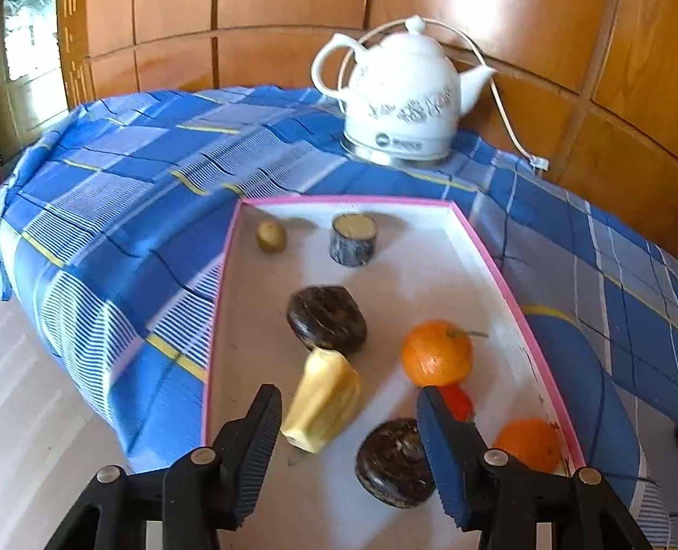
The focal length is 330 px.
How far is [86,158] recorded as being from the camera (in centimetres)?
42.4

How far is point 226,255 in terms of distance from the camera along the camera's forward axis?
0.211 metres

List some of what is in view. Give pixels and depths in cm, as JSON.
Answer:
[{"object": "white teapot-style kettle", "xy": [399, 95], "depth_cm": 33.8}, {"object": "pink-edged white tray", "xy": [507, 295], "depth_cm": 20.5}, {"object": "small red fruit", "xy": [458, 400], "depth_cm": 15.4}, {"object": "pale yellow fruit", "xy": [324, 398], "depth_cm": 14.0}]

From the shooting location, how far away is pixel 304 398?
5.68 inches

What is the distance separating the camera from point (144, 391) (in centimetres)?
17.1

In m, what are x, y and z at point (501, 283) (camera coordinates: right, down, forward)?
(0.114, 0.005, 0.214)

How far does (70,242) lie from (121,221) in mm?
77

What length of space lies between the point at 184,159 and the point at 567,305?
47.0 cm

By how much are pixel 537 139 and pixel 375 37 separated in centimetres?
32.4

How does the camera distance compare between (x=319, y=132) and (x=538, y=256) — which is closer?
(x=538, y=256)

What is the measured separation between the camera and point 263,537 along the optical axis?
117 mm

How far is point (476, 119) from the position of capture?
49.0 centimetres

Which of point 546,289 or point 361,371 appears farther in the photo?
point 546,289

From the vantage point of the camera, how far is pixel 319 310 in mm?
181

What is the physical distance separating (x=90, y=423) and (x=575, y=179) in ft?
3.948

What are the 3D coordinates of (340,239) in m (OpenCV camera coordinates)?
(0.001, -0.026, 0.238)

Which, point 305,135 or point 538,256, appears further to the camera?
point 305,135

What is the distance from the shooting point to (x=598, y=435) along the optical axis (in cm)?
14.0
